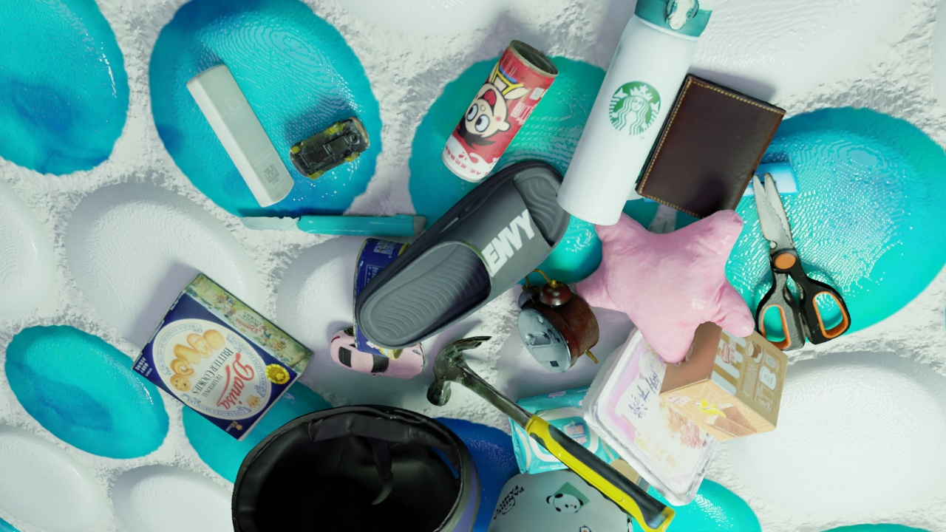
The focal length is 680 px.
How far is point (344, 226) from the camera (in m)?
0.769
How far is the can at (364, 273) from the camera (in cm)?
78.0
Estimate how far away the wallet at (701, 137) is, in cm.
64.2
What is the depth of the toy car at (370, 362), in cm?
85.1
